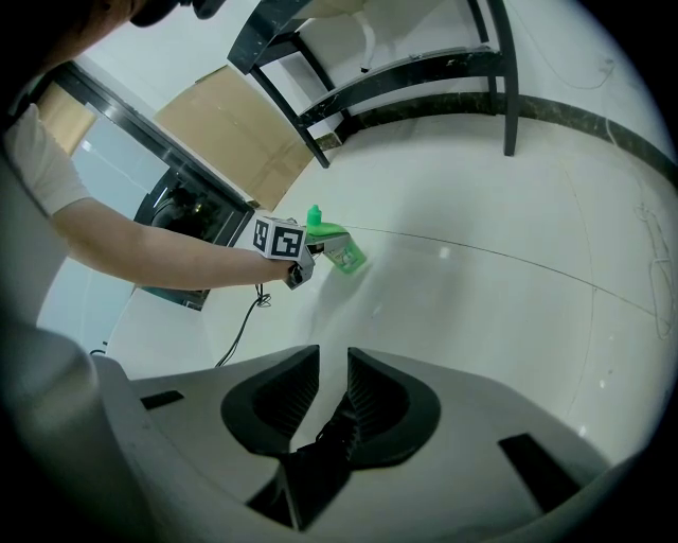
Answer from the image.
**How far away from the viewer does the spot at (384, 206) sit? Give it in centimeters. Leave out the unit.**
53.3

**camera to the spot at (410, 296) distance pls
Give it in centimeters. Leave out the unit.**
37.2

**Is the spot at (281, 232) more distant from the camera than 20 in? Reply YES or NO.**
NO

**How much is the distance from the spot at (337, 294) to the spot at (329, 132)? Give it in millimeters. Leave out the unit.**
1095

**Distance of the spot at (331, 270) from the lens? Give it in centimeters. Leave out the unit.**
54.0

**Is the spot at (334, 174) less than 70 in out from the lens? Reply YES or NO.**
YES

